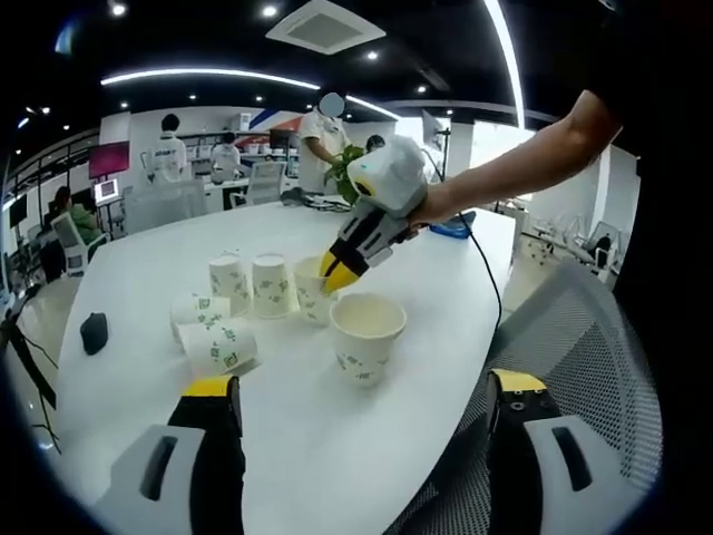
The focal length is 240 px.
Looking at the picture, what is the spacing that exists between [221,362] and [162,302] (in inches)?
10.23

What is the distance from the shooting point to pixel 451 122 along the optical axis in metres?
4.925

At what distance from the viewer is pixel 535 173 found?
0.228 metres

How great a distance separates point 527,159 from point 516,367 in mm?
298

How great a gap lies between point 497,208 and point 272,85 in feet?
16.807

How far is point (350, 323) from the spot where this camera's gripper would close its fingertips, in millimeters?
114

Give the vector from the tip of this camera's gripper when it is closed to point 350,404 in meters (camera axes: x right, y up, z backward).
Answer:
(-0.009, -0.093, -0.094)

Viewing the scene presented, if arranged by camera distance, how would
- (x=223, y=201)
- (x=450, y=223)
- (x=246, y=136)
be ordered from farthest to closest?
(x=246, y=136) → (x=223, y=201) → (x=450, y=223)

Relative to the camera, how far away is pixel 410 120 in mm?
5225

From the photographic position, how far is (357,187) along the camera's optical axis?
0.262 meters

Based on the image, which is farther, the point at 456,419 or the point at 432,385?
the point at 432,385

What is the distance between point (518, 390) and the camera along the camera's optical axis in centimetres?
7.4

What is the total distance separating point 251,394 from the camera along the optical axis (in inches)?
8.27

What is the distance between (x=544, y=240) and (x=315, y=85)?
5.270 metres

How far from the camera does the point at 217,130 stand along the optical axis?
401.6cm

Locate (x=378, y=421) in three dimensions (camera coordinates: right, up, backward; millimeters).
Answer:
(17, -155, -200)

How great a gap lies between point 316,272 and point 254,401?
20.0cm

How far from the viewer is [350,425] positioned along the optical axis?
19.4 centimetres

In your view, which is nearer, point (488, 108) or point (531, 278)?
point (531, 278)

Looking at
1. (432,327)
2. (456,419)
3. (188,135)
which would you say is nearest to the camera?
(456,419)

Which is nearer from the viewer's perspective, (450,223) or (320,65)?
(450,223)

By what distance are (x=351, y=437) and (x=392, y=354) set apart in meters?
0.130

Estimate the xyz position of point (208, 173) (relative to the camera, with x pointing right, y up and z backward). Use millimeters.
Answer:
(-3349, 2047, -4086)

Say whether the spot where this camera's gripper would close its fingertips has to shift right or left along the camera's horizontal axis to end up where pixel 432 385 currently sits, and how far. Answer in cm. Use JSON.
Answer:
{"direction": "right", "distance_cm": 8.7}

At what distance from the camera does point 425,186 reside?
10.37 inches

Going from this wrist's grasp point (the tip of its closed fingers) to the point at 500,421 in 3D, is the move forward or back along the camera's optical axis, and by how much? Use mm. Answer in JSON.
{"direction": "back", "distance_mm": 63}

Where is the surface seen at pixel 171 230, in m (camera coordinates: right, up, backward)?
(-0.778, 0.149, -0.722)
